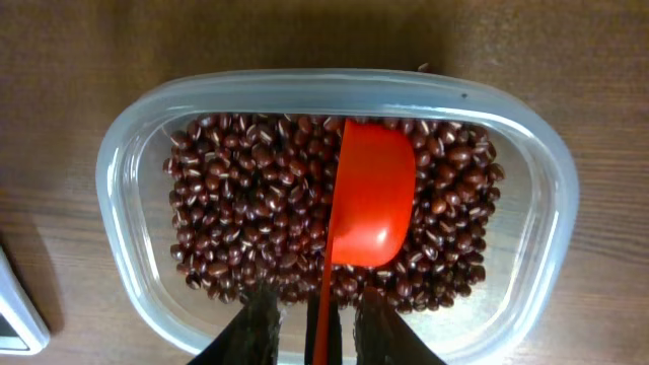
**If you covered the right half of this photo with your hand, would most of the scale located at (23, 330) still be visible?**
yes

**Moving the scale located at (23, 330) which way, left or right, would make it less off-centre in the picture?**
right

